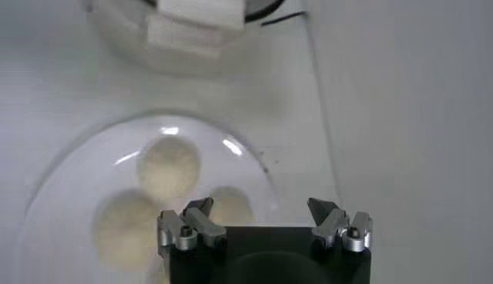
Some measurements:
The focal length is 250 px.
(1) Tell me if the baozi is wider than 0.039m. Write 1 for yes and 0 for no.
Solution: 1
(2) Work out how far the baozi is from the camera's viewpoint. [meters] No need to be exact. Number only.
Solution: 0.35
